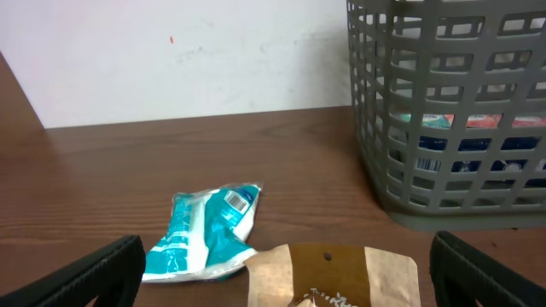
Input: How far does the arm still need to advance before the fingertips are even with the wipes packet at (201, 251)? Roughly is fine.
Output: About 12 centimeters along the axis.
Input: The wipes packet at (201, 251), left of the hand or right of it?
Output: That's left.
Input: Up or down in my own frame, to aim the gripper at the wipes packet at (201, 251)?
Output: Shift down.
